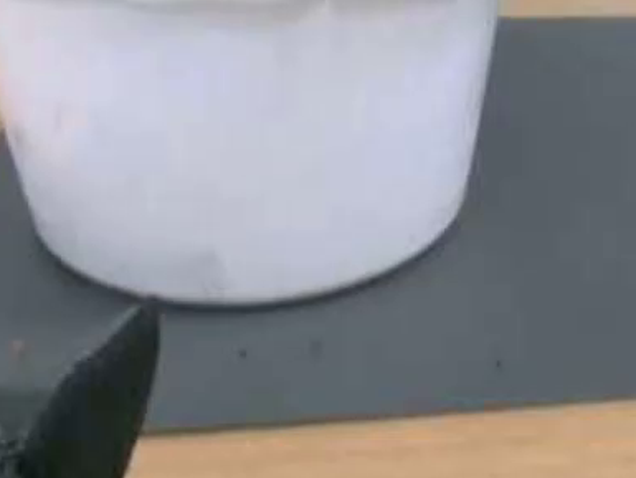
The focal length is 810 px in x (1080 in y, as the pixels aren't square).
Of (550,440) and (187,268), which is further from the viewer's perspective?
(187,268)

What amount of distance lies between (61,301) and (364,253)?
11.5 cm

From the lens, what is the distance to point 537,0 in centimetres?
65.3

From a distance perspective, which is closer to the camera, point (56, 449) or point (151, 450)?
point (56, 449)

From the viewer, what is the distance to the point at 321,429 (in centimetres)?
25.1

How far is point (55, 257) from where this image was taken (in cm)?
33.9

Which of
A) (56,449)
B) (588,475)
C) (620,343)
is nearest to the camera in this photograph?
(56,449)

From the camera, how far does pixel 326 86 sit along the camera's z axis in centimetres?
26.7

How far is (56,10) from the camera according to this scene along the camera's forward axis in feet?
0.858

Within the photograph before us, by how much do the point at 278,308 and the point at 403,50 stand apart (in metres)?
0.085

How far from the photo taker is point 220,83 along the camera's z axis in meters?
0.261

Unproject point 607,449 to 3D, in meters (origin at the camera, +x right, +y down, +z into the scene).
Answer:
(0.090, 0.048, 0.237)

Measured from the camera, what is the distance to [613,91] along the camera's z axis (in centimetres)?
47.6

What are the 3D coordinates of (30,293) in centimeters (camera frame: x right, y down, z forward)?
(-10.8, 1.6, 31.8)

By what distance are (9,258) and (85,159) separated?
0.073 metres

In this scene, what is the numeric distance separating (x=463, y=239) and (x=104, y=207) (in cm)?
14.3

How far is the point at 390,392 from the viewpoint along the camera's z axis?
0.857 ft

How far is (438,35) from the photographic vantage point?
28.1cm

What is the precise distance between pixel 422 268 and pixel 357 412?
3.20 inches

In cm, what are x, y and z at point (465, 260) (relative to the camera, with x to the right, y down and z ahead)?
(6.1, 0.7, 32.6)

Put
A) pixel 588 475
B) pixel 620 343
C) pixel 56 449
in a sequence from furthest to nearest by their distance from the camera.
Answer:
1. pixel 620 343
2. pixel 588 475
3. pixel 56 449

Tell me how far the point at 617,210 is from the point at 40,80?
24.1cm

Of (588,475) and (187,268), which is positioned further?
(187,268)
